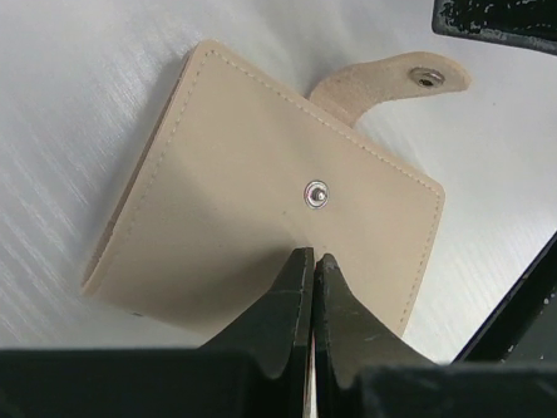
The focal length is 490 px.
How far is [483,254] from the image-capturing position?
0.214m

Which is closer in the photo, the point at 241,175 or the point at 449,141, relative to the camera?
the point at 241,175

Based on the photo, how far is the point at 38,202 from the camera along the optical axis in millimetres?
130

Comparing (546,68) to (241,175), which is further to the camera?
(546,68)

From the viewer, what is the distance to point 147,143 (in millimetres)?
142

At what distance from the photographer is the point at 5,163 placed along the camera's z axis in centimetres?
12.7

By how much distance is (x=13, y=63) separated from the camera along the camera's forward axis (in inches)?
4.98

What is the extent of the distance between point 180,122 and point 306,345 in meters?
0.074

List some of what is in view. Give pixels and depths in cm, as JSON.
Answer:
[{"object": "card holder", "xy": [240, 202], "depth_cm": 14.0}, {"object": "small metal stud", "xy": [314, 195], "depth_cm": 15.1}]

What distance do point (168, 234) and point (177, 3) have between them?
6.9 cm

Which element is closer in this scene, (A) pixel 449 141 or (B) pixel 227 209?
(B) pixel 227 209

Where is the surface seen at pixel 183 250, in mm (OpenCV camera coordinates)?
(-25, 11, 134)

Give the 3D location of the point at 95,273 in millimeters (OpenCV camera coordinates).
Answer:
(-46, 16, 126)

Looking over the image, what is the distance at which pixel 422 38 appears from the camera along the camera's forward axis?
0.191 metres

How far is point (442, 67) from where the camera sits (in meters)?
0.137

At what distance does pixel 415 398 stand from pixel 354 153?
131 mm

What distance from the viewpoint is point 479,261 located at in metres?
0.212

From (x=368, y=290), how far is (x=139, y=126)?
8.9cm
